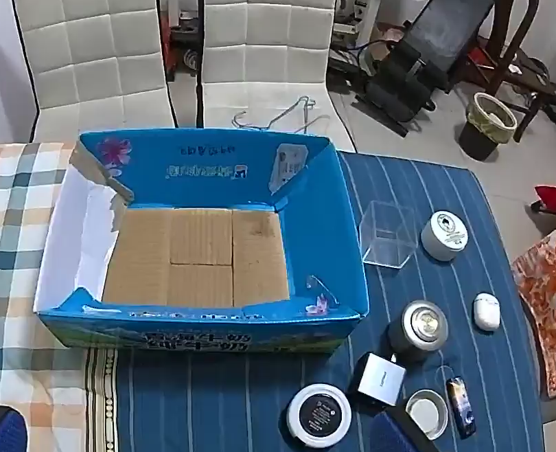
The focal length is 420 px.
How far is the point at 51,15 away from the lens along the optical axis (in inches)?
36.74

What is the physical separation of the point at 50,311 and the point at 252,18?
1047 mm

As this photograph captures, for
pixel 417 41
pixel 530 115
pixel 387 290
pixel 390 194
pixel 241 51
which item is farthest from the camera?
pixel 530 115

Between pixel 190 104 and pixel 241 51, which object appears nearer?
pixel 241 51

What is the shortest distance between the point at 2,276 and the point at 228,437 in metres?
0.372

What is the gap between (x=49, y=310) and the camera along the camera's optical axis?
36.8cm

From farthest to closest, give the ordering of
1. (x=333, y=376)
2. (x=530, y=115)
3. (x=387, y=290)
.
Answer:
(x=530, y=115) → (x=387, y=290) → (x=333, y=376)

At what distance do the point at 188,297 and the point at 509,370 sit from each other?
1.584 feet

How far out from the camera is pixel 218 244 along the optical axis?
564 mm

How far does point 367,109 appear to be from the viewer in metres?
2.026

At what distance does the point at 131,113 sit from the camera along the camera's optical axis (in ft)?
3.746

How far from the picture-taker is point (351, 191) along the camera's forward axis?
0.661 m

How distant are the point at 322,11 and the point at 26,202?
99.5 cm

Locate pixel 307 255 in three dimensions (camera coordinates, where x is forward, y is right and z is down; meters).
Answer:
(0.531, 0.037, 0.037)

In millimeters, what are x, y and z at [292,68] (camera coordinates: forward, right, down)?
(1274, 60, -500)

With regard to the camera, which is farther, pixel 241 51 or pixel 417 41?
pixel 417 41

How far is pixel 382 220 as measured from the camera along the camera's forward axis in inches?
25.20

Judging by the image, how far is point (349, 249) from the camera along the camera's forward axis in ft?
1.551

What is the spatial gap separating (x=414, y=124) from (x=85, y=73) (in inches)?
61.84

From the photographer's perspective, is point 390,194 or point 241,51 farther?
point 241,51

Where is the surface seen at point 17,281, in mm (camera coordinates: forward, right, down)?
(481, -347, 67)

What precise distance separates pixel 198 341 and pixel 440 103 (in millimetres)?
2220

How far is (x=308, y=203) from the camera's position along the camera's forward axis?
0.557 metres
